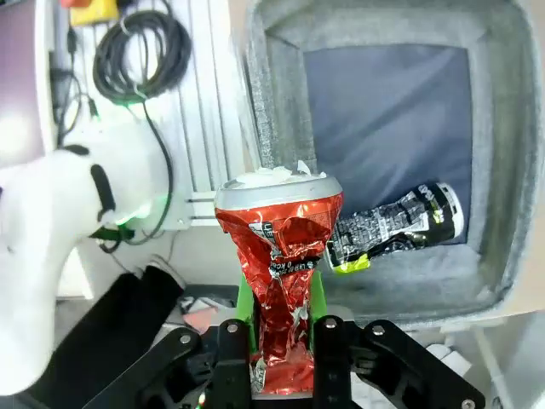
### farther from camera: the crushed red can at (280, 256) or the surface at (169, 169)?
the surface at (169, 169)

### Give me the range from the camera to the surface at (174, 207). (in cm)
49.2 cm

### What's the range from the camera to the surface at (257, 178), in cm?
11.8 cm

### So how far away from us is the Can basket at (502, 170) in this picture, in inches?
9.4 in

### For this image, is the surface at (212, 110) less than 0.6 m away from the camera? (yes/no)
yes

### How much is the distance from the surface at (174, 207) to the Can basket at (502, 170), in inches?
18.1 in

